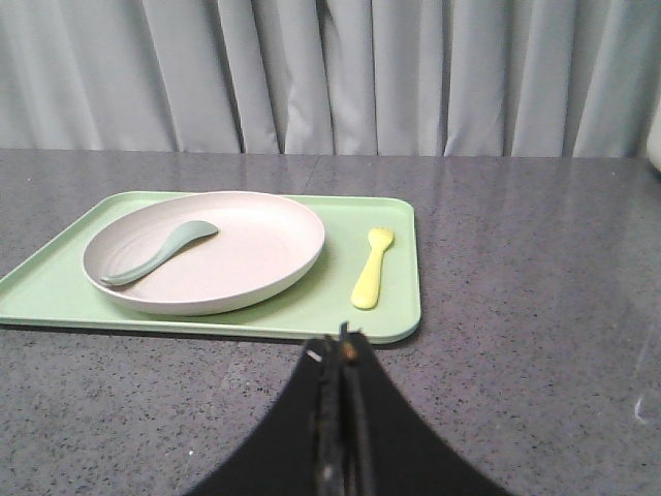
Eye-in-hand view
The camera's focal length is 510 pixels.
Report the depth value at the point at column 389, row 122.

Approx. 78.5 cm.

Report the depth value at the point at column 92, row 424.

Approx. 33.1 cm.

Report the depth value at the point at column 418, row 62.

Approx. 74.9 cm.

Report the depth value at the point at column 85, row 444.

Approx. 31.6 cm.

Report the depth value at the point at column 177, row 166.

Approx. 77.8 cm.

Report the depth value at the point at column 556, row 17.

Approx. 66.8 cm.

